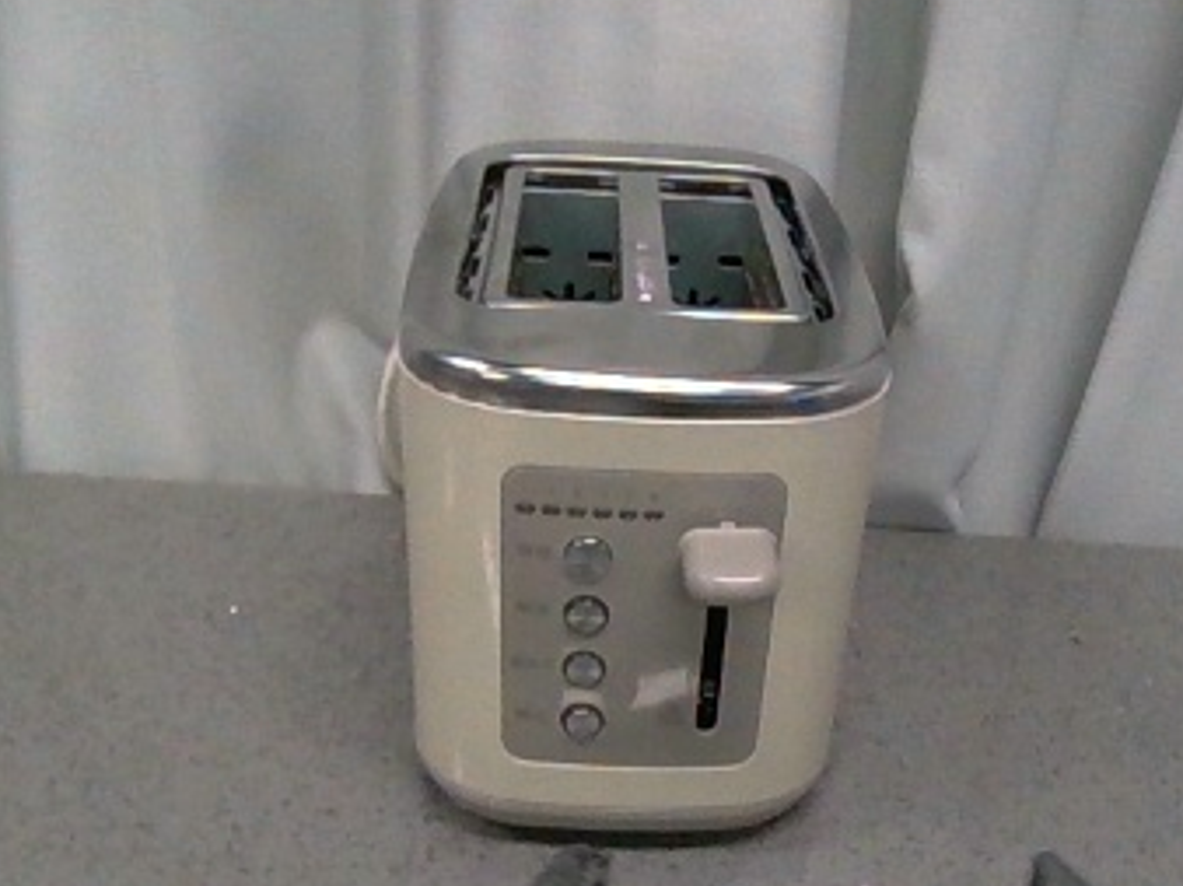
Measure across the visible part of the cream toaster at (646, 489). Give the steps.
True size ≈ 14.5 cm
Edges: (399, 474), (867, 503)
Apparent size = √((867 - 399)² + (503 - 474)²) = 469 px
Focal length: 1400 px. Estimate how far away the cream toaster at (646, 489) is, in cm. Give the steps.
Distance = focal length × true size / apparent size = 1400 × 14.5 / 469 = 43.3 cm
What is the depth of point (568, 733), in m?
0.46
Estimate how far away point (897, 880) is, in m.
0.50
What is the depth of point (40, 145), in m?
0.62
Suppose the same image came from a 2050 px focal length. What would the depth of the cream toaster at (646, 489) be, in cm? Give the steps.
Distance = focal length × true size / apparent size = 2050 × 14.5 / 469 = 63.4 cm
